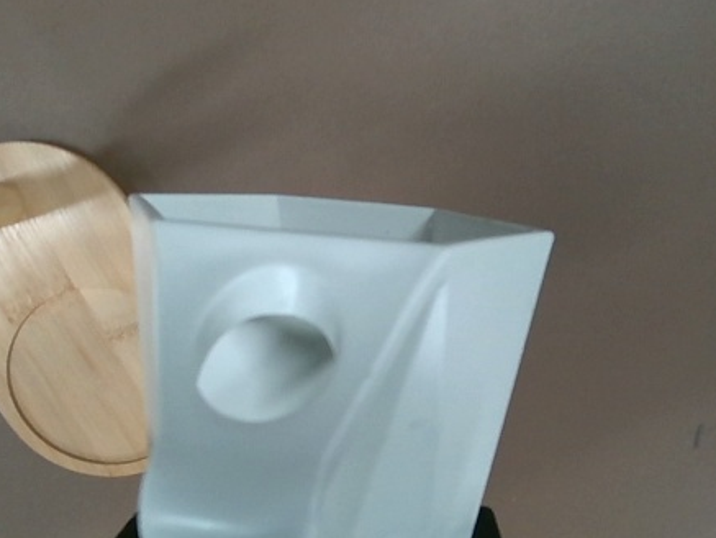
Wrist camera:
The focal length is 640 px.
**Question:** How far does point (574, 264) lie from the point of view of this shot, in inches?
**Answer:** 16.7 inches

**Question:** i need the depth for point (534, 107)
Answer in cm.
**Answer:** 40.1 centimeters

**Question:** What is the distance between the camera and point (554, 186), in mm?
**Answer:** 412 millimeters

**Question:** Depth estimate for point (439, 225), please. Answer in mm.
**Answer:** 167 millimeters

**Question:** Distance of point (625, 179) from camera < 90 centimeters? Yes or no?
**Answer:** yes

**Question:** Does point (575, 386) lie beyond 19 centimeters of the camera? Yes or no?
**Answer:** yes

